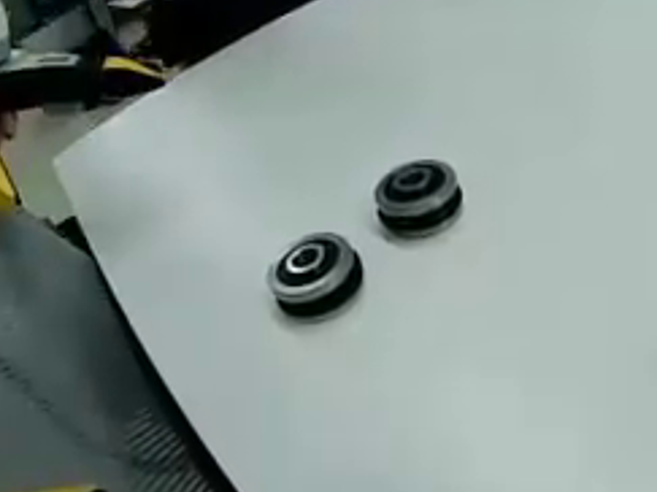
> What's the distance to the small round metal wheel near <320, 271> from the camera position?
Approximately 0.250 m
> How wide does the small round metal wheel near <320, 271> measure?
Approximately 0.041 m
